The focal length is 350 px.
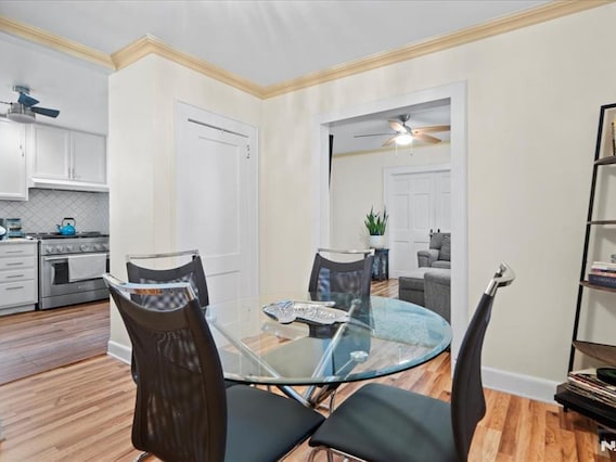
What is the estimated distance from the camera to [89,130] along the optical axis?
5213mm

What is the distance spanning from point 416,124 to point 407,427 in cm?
461

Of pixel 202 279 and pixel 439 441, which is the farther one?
pixel 202 279

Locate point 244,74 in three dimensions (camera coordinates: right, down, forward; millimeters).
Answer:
(-579, -1439, 3225)

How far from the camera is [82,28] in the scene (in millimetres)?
2490

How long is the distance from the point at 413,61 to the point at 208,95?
175cm

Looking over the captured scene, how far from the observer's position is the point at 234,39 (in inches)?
103

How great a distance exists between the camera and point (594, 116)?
200 cm

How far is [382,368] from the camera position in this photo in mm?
1148

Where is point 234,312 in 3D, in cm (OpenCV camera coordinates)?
(-40, 45, 194)

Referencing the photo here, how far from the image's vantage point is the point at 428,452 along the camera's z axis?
3.25ft

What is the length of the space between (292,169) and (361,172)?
3776mm

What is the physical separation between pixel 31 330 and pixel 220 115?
3.02 metres

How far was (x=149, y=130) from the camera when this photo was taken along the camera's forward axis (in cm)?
270

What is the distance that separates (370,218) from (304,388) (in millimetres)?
4425

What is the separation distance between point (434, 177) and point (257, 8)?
484cm

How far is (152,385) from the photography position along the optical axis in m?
1.00

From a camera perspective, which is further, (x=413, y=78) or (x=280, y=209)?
(x=280, y=209)

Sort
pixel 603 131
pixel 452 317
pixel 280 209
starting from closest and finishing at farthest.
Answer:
pixel 603 131, pixel 452 317, pixel 280 209

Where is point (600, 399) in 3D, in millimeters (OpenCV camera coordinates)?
(1519, 875, 1759)

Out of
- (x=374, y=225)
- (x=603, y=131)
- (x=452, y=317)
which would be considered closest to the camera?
(x=603, y=131)

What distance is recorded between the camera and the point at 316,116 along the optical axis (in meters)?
3.26

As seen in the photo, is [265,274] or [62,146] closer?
[265,274]
